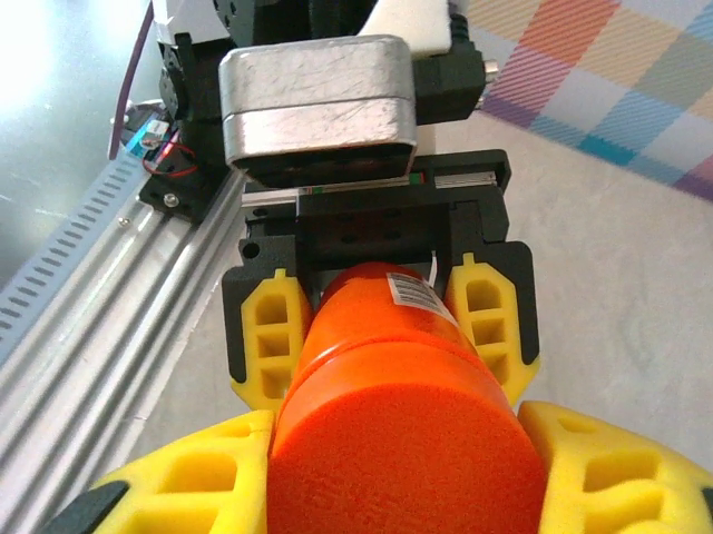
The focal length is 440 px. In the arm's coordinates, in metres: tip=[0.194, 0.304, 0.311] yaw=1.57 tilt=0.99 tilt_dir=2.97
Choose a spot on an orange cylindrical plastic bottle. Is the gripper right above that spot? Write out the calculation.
Orange cylindrical plastic bottle: at (399, 436)
Spot straight below the gripper: (358, 433)
Offset right in the picture ~ 0.000 m
Offset up in the picture ~ -0.004 m
Picture right, in the arm's axes = (cos(yaw), sin(yaw)) = (cos(1.57), sin(1.57)) = (0.001, 1.000)
Picture up, in the arm's axes = (-sin(yaw), cos(yaw)) = (-1.000, 0.001)
Move = offset right * picture right + offset up * picture up = 0.000 * (0.001, 1.000) + (-0.004) * (-1.000, 0.001) = (0.004, 0.000) m
New position = tip + move = (0.194, 0.304) + (0.004, 0.000) = (0.198, 0.304) m
Distance to move = sqrt(0.004**2 + 0.000**2) = 0.004 m
Lined up (within 0.02 m)? 0.004 < 0.02, so yes
